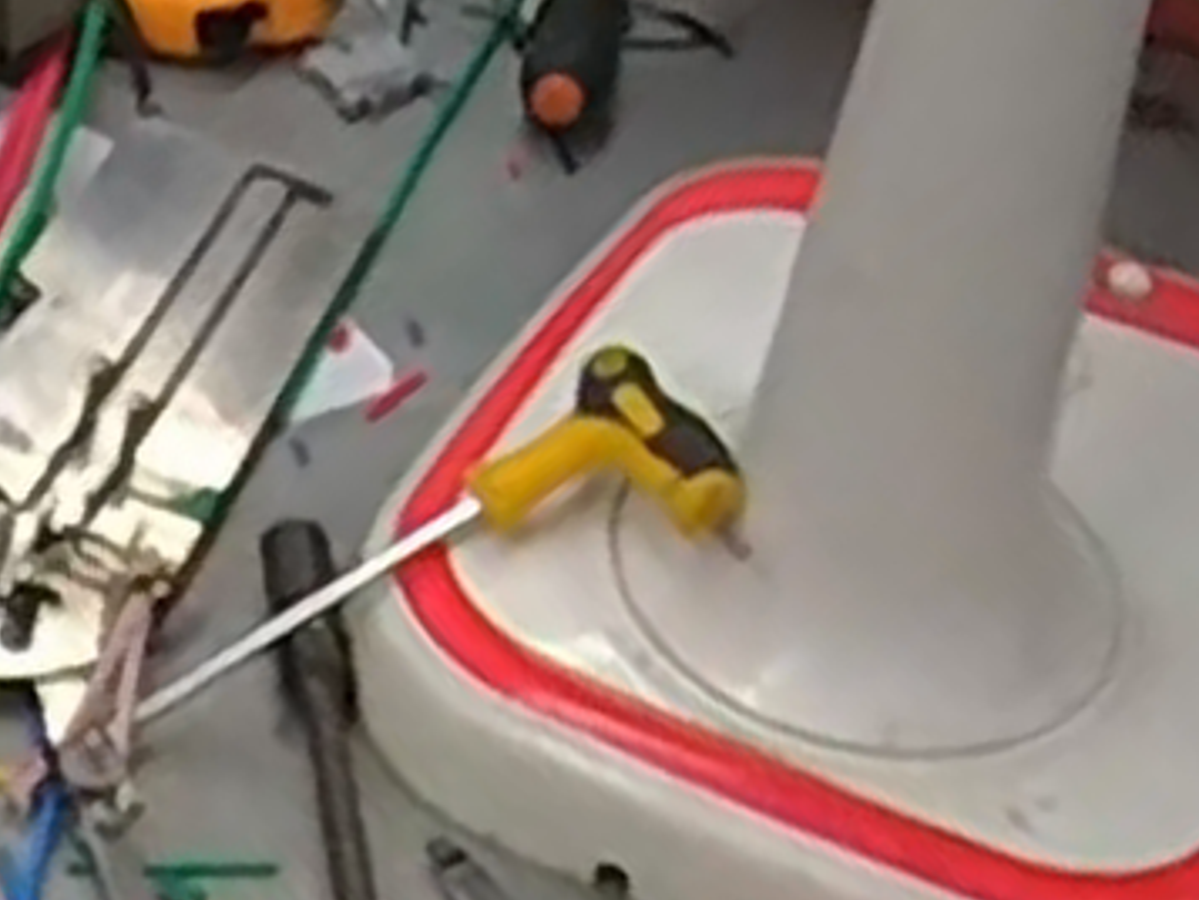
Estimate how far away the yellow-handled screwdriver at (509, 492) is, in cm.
60.7
